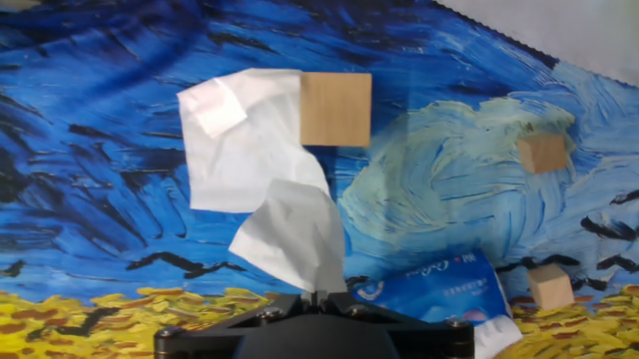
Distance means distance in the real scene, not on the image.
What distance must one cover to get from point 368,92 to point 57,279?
37.3cm

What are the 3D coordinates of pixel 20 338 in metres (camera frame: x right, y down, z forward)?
(-0.326, 0.176, 0.486)

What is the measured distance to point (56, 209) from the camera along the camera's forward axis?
1.487 feet

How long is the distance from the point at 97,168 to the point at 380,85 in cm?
28.5

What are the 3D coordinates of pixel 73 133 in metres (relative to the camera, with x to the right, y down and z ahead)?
(-0.239, -0.040, 0.435)

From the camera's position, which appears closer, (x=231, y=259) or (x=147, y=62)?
(x=147, y=62)

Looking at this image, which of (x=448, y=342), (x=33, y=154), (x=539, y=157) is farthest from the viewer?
(x=33, y=154)

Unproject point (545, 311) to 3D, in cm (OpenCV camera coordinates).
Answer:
(22.8, 14.0, 46.5)

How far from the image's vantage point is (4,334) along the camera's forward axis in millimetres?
485

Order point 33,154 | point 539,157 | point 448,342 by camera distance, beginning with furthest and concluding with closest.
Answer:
point 33,154 → point 539,157 → point 448,342

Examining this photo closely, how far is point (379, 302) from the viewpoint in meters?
0.426

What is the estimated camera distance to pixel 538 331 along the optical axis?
46.8 centimetres

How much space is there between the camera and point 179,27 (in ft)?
1.348

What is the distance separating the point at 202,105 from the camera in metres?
0.420

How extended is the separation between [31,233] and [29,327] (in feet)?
0.353

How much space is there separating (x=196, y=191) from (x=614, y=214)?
1.342 feet

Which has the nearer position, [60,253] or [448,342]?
[448,342]

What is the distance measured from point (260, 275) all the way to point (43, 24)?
301 millimetres

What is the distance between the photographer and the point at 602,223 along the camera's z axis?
1.453 feet

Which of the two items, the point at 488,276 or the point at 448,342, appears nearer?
the point at 448,342

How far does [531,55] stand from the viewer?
41.0 cm

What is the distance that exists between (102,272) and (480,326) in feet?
1.235

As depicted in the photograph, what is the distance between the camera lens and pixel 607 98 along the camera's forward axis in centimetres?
41.6
